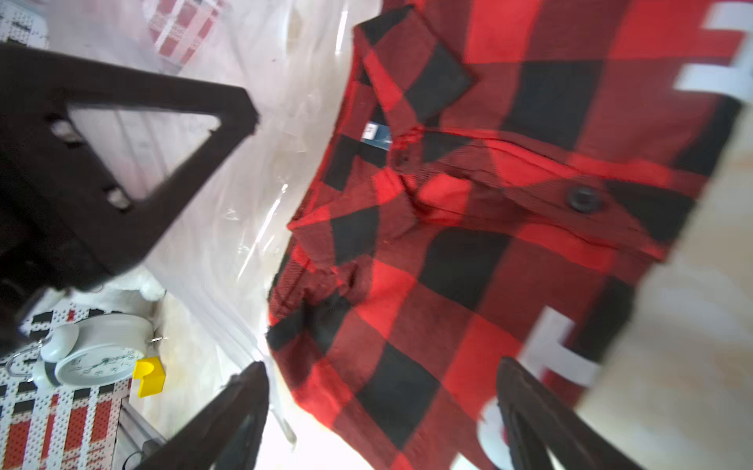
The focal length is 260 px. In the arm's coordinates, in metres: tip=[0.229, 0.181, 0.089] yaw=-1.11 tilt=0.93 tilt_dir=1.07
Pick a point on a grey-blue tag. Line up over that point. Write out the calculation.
Grey-blue tag: at (377, 136)
Where the gripper would land: (451, 355)
Gap right in the image ≈ -0.043 m
Gap up in the image ≈ 0.138 m
Image right, in the arm's axes = (cos(yaw), sin(yaw)) = (cos(-1.11), sin(-1.11)) = (0.445, -0.896)
Image up, in the arm's axes = (-sin(yaw), cos(yaw)) = (0.896, 0.445)
Move = gap right × image right + gap up × image up = -0.043 × (0.445, -0.896) + 0.138 × (0.896, 0.445) = (0.105, 0.100) m
Target = tip + move = (0.229, 0.181) + (0.105, 0.100) = (0.334, 0.281) m
Distance to move = √(0.105² + 0.100²) = 0.145 m
Lined up to begin with (within 0.02 m)? 0.145 ≥ 0.02, so no
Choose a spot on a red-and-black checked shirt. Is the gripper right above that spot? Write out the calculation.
Red-and-black checked shirt: at (521, 204)
Where the gripper would land: (451, 355)
Gap right in the image ≈ 0.044 m
Gap up in the image ≈ 0.072 m
Image right, in the arm's axes = (cos(yaw), sin(yaw)) = (cos(-1.11), sin(-1.11)) = (0.445, -0.896)
Image up, in the arm's axes = (-sin(yaw), cos(yaw)) = (0.896, 0.445)
Move = gap right × image right + gap up × image up = 0.044 × (0.445, -0.896) + 0.072 × (0.896, 0.445) = (0.084, -0.007) m
Target = tip + move = (0.229, 0.181) + (0.084, -0.007) = (0.313, 0.174) m
Distance to move = √(0.084² + (-0.007)²) = 0.084 m
Lined up (within 0.02 m)? 0.084 ≥ 0.02, so no
